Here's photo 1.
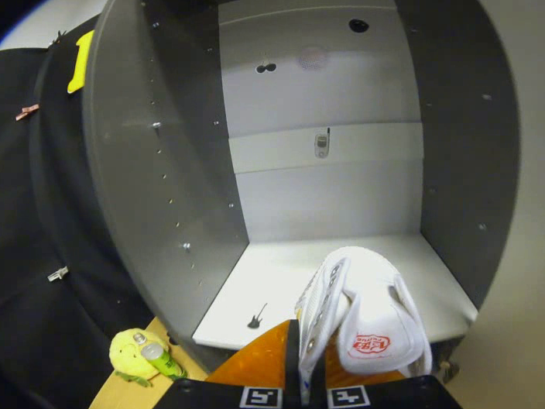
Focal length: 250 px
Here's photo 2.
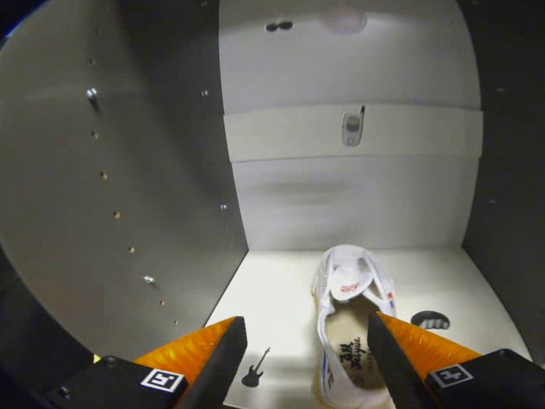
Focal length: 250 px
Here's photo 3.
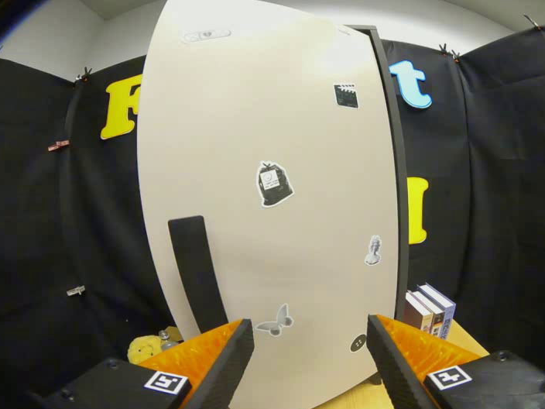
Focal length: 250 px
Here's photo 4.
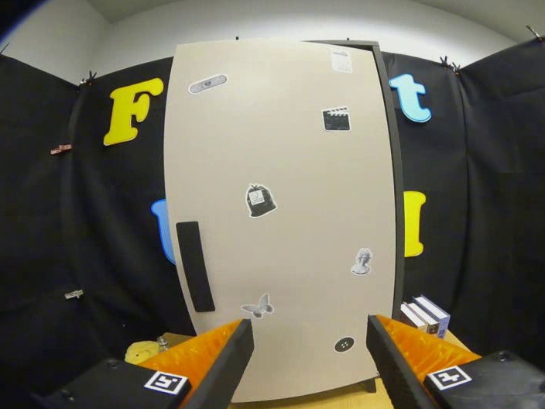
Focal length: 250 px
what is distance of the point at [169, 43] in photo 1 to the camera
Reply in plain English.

The point at [169, 43] in photo 1 sits about 0.251 meters away.

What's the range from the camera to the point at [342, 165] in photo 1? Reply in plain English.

0.428 meters from the camera.

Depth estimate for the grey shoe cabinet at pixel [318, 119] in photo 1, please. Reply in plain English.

Its depth is about 0.410 meters.

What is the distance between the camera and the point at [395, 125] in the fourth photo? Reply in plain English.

The point at [395, 125] in the fourth photo sits about 0.347 meters away.

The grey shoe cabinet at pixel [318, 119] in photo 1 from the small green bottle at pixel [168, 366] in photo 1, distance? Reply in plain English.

It comes to 0.635 meters.

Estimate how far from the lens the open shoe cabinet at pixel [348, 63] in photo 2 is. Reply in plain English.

Close to 0.258 meters.

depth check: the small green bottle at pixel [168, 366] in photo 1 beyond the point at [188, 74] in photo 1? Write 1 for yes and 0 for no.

1

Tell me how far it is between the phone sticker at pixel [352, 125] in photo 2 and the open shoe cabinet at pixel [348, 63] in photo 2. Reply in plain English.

About 0.094 meters, straight-line.

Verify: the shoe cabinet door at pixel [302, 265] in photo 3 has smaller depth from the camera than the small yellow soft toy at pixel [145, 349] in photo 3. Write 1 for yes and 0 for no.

1

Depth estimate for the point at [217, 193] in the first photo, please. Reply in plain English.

Depth: 0.400 meters.

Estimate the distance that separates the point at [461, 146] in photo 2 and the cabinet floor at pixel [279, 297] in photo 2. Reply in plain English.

Just about 0.324 meters.

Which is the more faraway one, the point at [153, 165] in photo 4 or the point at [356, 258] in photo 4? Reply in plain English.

The farther one is the point at [153, 165] in photo 4.

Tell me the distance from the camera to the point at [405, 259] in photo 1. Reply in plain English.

The camera is 0.360 meters from the point at [405, 259] in photo 1.

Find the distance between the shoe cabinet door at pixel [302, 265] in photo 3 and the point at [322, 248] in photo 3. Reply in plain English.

Roughly 0.033 meters.

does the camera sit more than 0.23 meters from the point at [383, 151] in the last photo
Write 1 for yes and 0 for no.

1

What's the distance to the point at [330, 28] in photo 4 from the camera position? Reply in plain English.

Around 0.843 meters.

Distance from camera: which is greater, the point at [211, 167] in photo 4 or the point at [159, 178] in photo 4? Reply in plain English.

Looks like the point at [159, 178] in photo 4.

